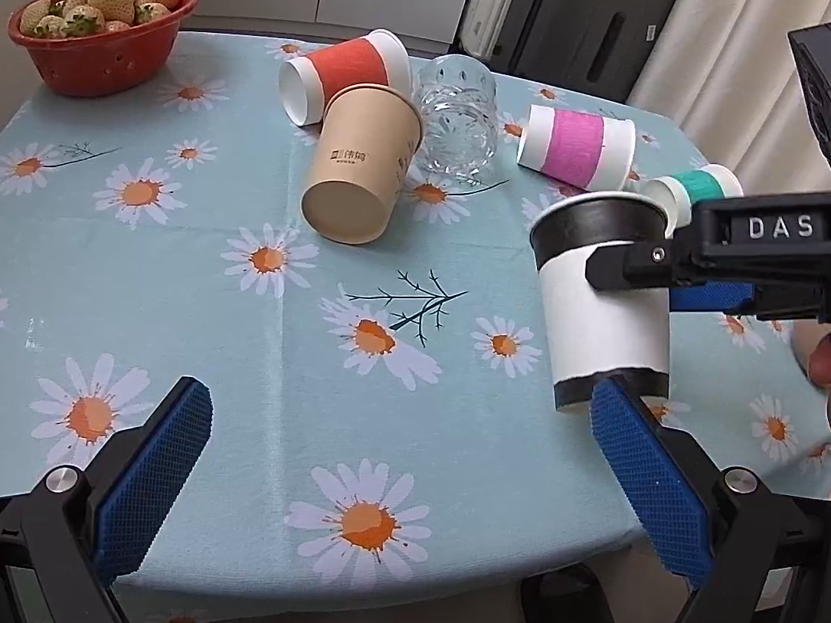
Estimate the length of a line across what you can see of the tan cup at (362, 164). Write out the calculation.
Actual size ≈ 5.5 cm
Opposite edges: (315, 151), (405, 176)
Apparent size = sqrt((405 - 315)^2 + (176 - 151)^2) = 93 px
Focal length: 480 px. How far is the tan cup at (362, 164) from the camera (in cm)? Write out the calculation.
Distance from the camera = focal length * actual size / apparent size = 480 * 5.5 / 93 = 28.4 cm
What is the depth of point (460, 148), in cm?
34.8
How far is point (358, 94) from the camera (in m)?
0.296
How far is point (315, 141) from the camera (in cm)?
35.7
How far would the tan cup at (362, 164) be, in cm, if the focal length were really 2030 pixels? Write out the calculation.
Distance from the camera = focal length * actual size / apparent size = 2030 * 5.5 / 93 = 120.1 cm
